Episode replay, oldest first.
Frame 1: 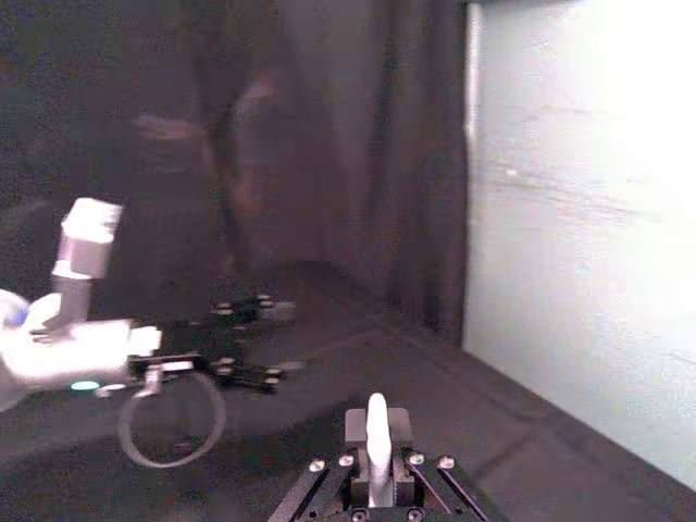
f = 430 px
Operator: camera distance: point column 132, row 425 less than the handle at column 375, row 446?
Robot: No
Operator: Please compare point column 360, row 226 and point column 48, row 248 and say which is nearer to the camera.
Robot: point column 48, row 248
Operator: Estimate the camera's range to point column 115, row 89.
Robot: Close to 0.681 metres.
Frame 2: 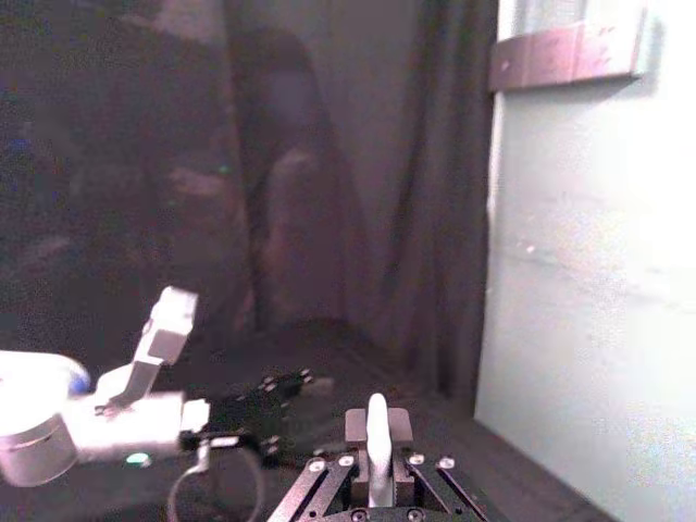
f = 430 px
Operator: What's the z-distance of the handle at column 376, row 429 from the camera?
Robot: 0.141 metres or so.
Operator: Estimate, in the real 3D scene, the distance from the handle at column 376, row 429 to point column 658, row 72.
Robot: approx 0.725 metres
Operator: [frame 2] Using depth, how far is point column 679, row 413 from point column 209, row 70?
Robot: Looks like 0.925 metres.
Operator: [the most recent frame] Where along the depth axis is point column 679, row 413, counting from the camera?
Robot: Roughly 0.649 metres from the viewpoint.
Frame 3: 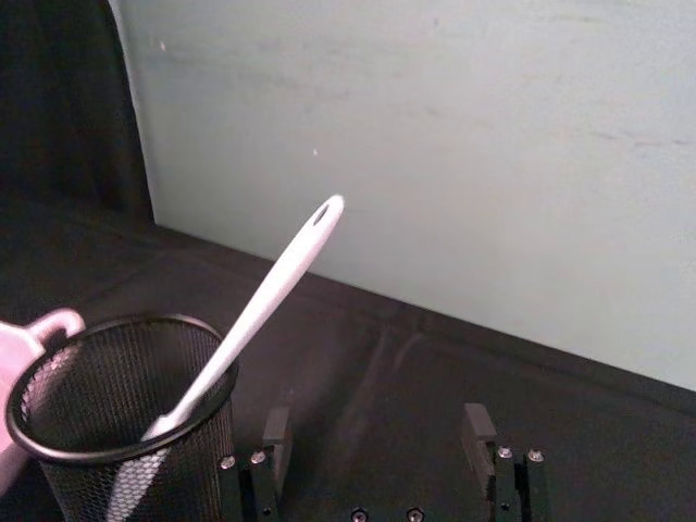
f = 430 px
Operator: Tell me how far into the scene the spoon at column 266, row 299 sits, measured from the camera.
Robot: Around 0.180 metres.
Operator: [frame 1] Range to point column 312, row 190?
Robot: I'd estimate 0.875 metres.
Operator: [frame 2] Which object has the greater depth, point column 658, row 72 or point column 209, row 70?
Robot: Point column 209, row 70 is more distant.
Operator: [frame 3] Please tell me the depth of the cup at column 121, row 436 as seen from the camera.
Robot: It's 0.230 metres away.
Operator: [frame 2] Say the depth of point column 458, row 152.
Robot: Close to 0.857 metres.
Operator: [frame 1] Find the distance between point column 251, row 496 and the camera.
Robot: The camera is 0.378 metres from point column 251, row 496.
